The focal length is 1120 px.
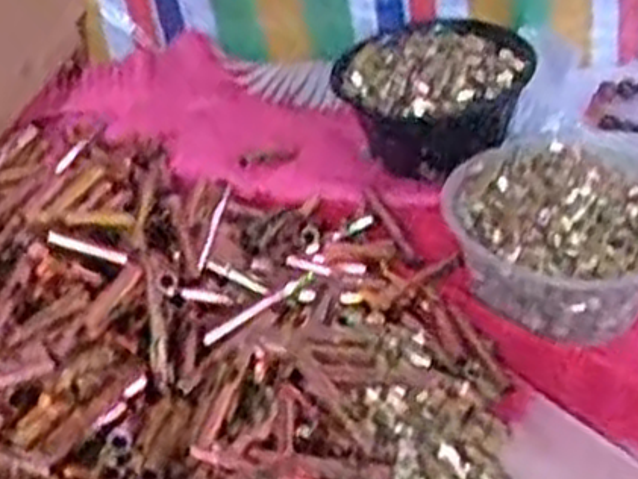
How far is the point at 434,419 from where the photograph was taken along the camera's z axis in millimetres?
684

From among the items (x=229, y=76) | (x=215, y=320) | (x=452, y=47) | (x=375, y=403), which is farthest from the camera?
(x=229, y=76)

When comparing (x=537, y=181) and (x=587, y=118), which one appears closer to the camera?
(x=537, y=181)

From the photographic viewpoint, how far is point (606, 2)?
0.979 metres

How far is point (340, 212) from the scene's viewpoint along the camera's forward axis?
888mm

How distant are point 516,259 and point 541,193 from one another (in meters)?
0.062

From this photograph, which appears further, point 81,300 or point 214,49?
point 214,49

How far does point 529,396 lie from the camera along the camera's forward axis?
70.3cm

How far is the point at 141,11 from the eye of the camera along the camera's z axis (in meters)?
1.083

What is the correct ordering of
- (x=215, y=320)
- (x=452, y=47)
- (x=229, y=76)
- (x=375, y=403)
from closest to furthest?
1. (x=375, y=403)
2. (x=215, y=320)
3. (x=452, y=47)
4. (x=229, y=76)

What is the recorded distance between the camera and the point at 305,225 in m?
0.796

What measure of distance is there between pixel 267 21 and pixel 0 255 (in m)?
0.426

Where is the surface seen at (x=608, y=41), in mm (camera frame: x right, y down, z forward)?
(265, -181, 1012)

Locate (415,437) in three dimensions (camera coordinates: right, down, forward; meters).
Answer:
(0.058, 0.118, 0.666)

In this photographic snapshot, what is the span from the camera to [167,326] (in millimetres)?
717

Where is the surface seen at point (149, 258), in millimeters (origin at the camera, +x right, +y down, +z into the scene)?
(-111, 12, 745)

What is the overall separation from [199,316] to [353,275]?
0.371 ft

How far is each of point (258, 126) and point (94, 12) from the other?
0.230 metres

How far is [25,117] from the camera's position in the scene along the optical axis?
3.184 ft

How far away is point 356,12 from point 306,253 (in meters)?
0.333

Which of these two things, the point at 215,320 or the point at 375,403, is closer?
the point at 375,403

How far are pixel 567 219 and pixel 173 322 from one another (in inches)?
10.30

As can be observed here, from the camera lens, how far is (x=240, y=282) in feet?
2.535
